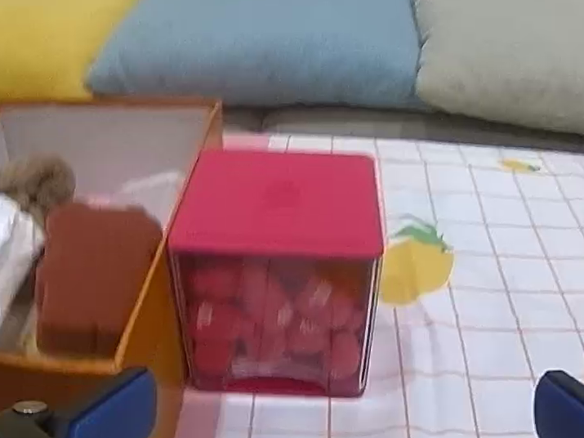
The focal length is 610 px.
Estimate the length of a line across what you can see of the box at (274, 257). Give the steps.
Real size ≈ 15.8 cm
Edges: (269, 391), (279, 151)
Size in pixels = √((279 − 269)² + (391 − 151)²) = 240 px
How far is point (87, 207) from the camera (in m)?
0.372
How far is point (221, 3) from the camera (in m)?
0.776
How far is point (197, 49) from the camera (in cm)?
70.8
